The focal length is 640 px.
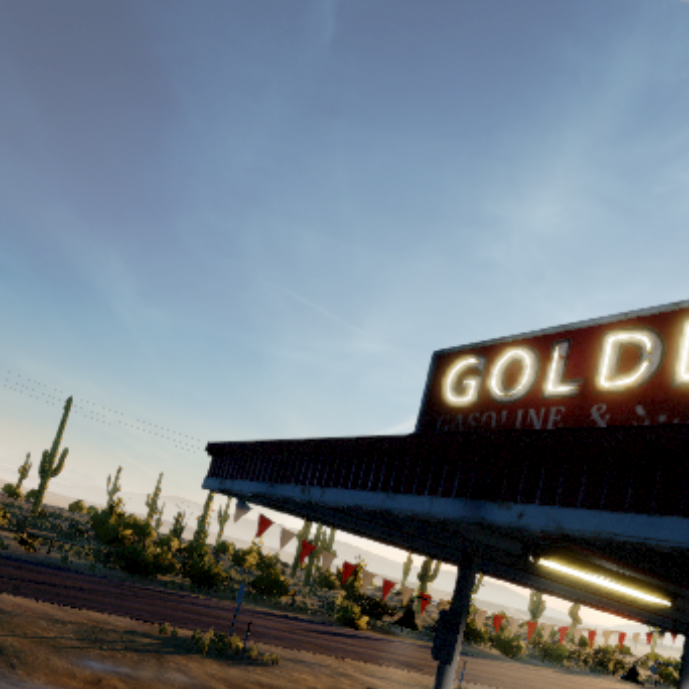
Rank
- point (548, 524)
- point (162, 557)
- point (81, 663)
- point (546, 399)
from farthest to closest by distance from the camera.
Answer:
point (162, 557), point (81, 663), point (546, 399), point (548, 524)

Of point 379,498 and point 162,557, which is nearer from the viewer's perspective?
point 379,498

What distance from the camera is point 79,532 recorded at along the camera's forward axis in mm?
40876

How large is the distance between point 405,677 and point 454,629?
42.8ft

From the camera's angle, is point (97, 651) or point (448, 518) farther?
point (97, 651)

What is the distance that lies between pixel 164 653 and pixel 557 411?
1124 centimetres

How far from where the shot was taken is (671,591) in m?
10.1

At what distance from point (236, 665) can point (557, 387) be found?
1161cm

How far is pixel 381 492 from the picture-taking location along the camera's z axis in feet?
22.2

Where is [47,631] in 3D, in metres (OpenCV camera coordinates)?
(-6.70, 6.51, 12.95)

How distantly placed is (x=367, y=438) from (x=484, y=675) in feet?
79.5

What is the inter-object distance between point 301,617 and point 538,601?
121 feet

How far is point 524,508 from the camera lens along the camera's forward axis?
5.32 m

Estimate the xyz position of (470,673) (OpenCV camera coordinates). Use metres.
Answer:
(5.13, 13.73, 26.21)

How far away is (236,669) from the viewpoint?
48.8 ft

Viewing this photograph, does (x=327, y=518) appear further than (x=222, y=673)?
No

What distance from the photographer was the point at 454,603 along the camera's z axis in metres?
10.1

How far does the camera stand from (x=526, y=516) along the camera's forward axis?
5.28 meters

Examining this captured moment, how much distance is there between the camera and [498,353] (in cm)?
930

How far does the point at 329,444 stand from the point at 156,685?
7577mm

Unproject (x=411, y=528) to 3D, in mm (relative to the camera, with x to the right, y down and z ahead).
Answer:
(969, 2815, 9664)

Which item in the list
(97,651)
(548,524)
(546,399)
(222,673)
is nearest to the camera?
(548,524)

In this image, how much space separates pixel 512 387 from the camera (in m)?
8.84
